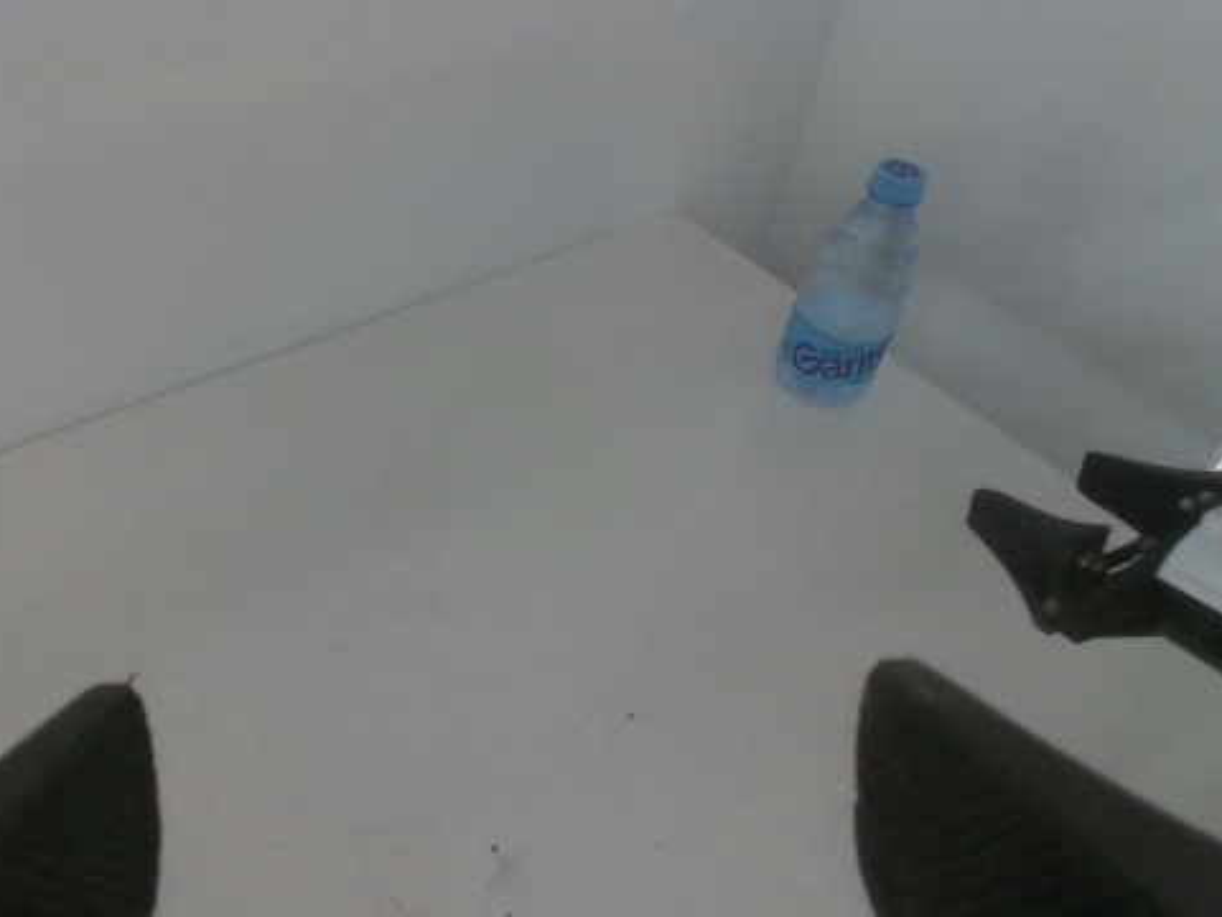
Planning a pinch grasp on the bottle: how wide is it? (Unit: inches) 2.5 in.
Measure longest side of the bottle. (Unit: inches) 6.5 in.
